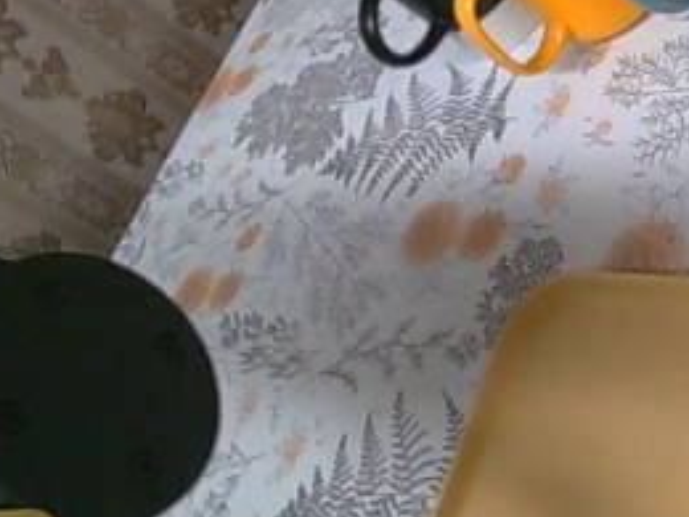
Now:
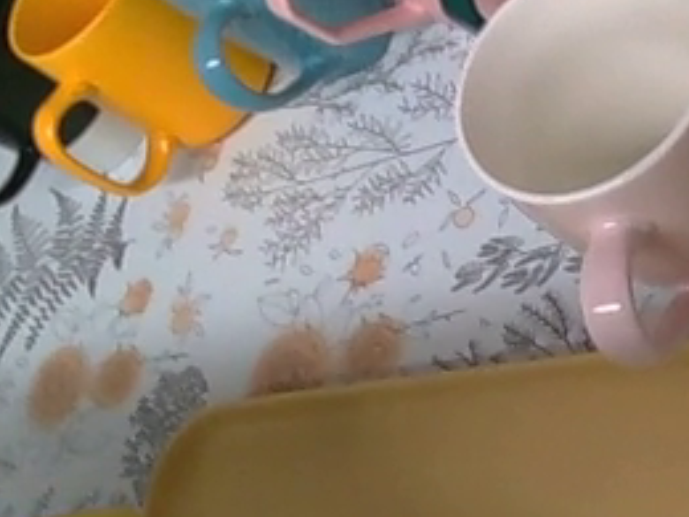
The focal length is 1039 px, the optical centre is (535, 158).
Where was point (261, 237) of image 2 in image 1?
[633, 133]
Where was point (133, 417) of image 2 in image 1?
[492, 272]
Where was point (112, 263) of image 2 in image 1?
[492, 135]
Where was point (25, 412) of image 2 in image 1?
[398, 249]
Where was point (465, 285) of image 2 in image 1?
out of view
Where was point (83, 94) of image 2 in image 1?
out of view
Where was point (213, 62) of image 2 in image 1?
out of view
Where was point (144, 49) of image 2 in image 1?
out of view
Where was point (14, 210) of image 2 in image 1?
[413, 76]
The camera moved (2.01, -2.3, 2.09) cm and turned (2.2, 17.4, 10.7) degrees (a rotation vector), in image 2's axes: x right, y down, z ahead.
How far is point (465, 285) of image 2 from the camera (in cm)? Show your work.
In image 1: out of view, so can't triangulate
Depth: about 40.2 cm
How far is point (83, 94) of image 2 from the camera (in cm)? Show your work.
In image 1: out of view, so can't triangulate
Depth: about 46.1 cm
